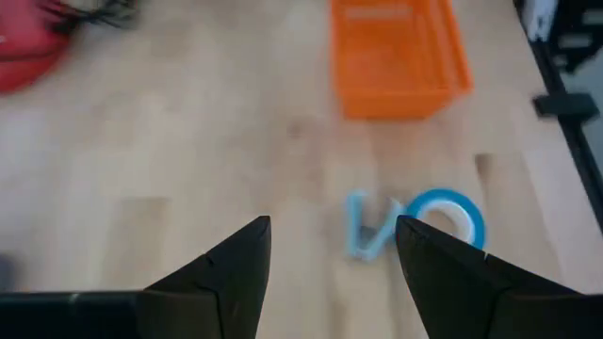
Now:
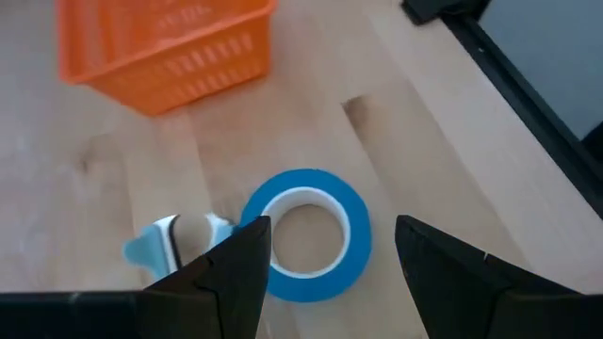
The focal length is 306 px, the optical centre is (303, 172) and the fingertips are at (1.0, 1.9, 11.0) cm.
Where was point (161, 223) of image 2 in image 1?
[359, 194]
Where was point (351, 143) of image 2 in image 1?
[475, 182]
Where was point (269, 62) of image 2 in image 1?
[434, 112]
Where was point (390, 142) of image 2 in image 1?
[500, 190]
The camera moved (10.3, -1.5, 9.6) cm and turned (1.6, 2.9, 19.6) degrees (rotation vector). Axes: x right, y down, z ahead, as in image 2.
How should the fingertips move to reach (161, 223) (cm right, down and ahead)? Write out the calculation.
Same point in image 1: (359, 194)
Lens distortion: small
Corrected for the turn = (359, 194) rotated by (-1.6, -2.9, -19.6) degrees = (349, 185)
Shift in x = 349 - 161 = 188 px
Pixels from centre = 349 - 303 = 46 px
Depth = (focal length × move right - pixels from centre × move ahead) / shift = (306 × 10.3 - 46 × 9.6) / 188 = (3151.8 - 441.6) / 188 = 2710.2 / 188 = 14.4 cm
Right of the camera = (x - centre x) × depth / focal length = (161 - 303) × 14.4 / 306 = -6.7 cm
Down from the camera = (y - centre y) × depth / focal length = (223 - 172) × 14.4 / 306 = 2.4 cm
Offset = (right, down, depth) - fingertips = (-6.7, 2.4, 14.4) - (1.0, 1.9, 11.0) = (-7.7, 0.5, 3.4) cm
Between the fingers? no
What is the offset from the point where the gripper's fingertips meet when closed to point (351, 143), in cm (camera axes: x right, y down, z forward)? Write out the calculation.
Same point in image 1: (475, 182)
Lens distortion: small
Corrected for the turn = (475, 182) rotated by (-1.6, -2.9, -19.6) degrees = (450, 136)
Shift in x = 450 - 351 = 99 px
Pixels from centre = 450 - 303 = 147 px
Depth = (focal length × move right - pixels from centre × move ahead) / shift = (306 × 10.3 - 147 × 9.6) / 99 = (3151.8 - 1411.2) / 99 = 1740.6 / 99 = 17.6 cm
Right of the camera = (x - centre x) × depth / focal length = (351 - 303) × 17.6 / 306 = 2.8 cm
Down from the camera = (y - centre y) × depth / focal length = (143 - 172) × 17.6 / 306 = -1.7 cm
Offset = (right, down, depth) - fingertips = (2.8, -1.7, 17.6) - (1.0, 1.9, 11.0) = (1.8, -3.6, 6.6) cm
Between the fingers? no
